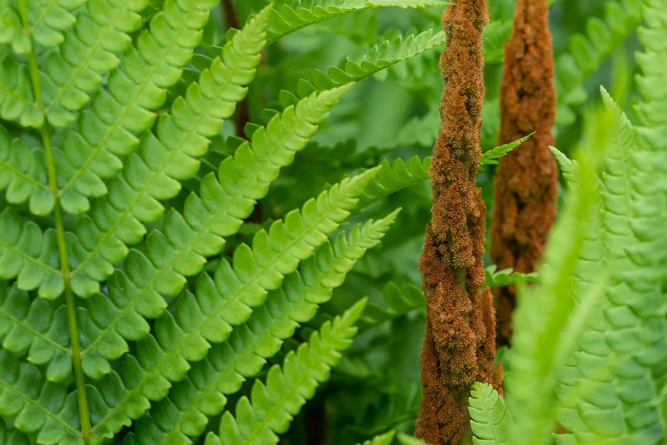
How big is the green fern frond at (164, 160) along its longest side? No need to be exact.
9 cm

Determine whether the green fern frond at (164, 160) is wider than 3 cm.
no

If I'm looking through this camera, how far away is the green fern frond at (164, 160)? No need to be exact.
29 cm

